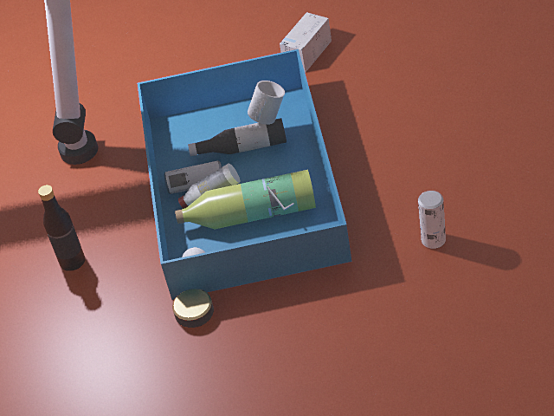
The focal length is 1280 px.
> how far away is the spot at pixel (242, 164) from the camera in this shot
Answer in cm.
303
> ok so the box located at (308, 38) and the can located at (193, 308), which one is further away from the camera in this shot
box
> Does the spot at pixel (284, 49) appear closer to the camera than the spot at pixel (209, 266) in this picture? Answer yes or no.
no
